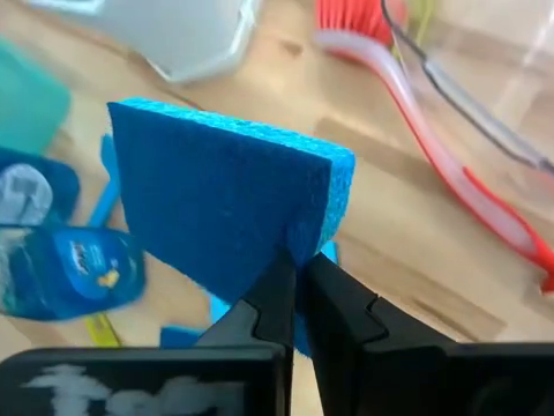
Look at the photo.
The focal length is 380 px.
Along the camera's viewing axis, the dark blue sponge at 219,201 is 11.5 centimeters out.
Straight-line distance, the surface at 311,365 to the dark blue sponge at 219,201: 22.2 centimeters.
In this image, the depth of the surface at 371,264 is roughly 28.3 centimeters.
The vector from the surface at 166,101 to the surface at 329,194 has a length of 31.1 centimeters.
Weighing the surface at 163,145 against the surface at 311,365 for camera distance, the nearer is the surface at 163,145.
The estimated depth of the surface at 166,101 from the camera is 36.2 centimeters.
Of the two, the surface at 518,247 and the surface at 334,399, the farther is the surface at 518,247.
